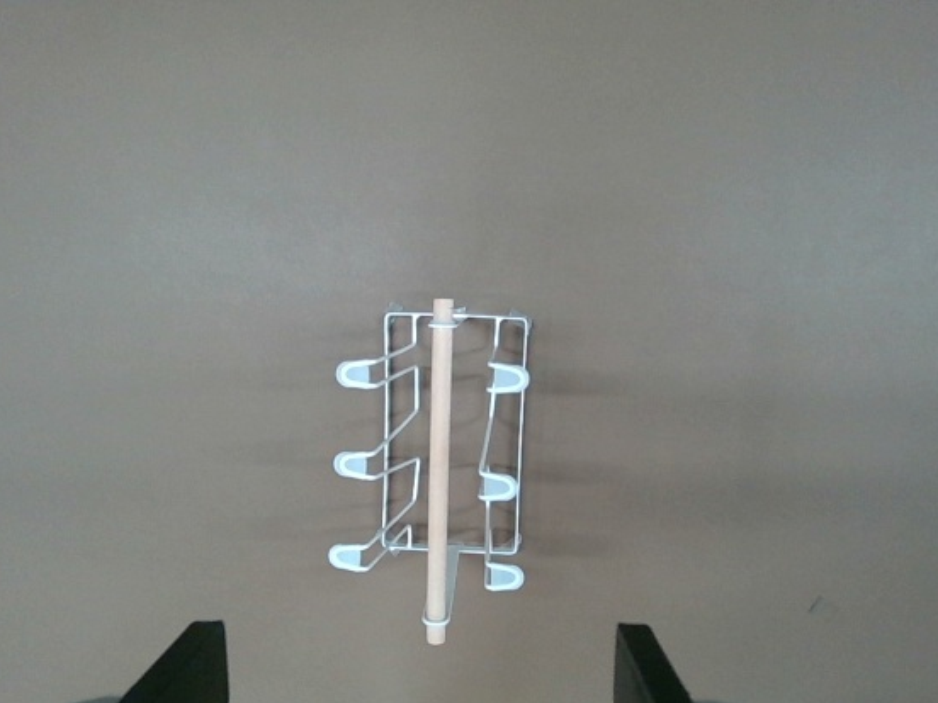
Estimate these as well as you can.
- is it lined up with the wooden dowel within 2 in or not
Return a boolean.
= false
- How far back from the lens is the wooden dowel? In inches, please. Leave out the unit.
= 17.3
